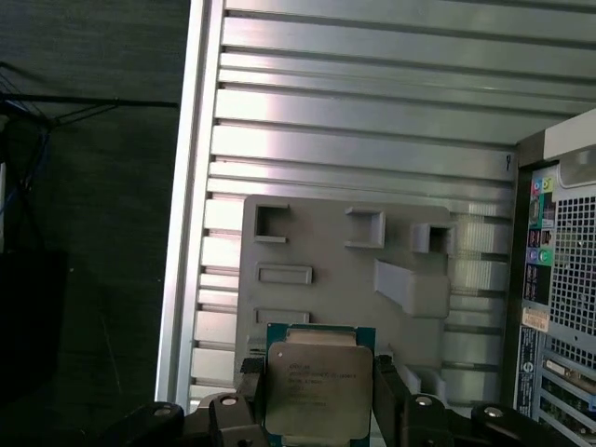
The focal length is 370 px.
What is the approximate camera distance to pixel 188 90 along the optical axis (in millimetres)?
396

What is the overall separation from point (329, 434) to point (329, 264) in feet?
0.802

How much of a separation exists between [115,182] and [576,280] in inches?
50.28

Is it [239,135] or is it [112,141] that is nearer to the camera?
[239,135]

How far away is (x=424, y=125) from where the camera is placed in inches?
15.66

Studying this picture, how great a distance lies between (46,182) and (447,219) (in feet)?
4.373

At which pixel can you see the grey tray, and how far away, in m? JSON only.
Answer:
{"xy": [317, 244], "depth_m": 0.388}

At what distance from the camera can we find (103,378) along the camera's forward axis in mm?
1220

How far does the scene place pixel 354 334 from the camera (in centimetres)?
16.4

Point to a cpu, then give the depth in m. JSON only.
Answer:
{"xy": [317, 399], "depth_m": 0.149}

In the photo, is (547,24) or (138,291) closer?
(547,24)

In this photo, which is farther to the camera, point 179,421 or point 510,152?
point 510,152

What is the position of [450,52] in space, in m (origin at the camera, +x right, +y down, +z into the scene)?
(0.168, -0.190, 0.399)

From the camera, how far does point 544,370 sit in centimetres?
36.2

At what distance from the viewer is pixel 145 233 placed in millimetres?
1238

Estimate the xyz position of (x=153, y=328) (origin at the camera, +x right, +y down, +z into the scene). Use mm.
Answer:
(-477, 337, 1227)

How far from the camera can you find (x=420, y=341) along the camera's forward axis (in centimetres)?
38.8

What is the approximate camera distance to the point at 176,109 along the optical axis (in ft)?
4.102

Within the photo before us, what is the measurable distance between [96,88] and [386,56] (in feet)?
3.937
